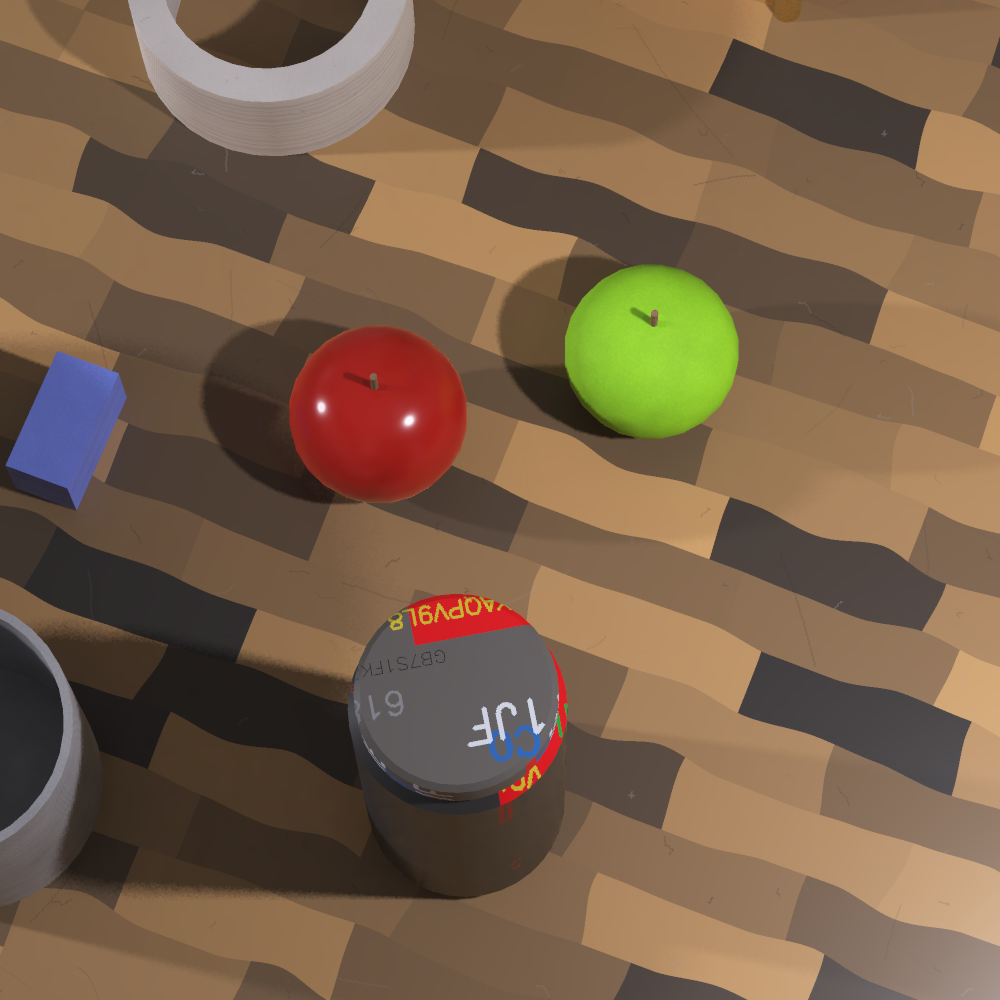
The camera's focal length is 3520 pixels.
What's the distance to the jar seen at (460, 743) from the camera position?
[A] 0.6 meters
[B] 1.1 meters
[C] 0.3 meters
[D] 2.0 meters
B
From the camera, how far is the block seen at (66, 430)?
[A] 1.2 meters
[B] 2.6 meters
A
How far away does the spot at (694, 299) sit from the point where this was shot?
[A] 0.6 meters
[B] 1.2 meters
B
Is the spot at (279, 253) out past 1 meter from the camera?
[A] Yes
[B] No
A
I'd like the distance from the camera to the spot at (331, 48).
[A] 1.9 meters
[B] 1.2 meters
B
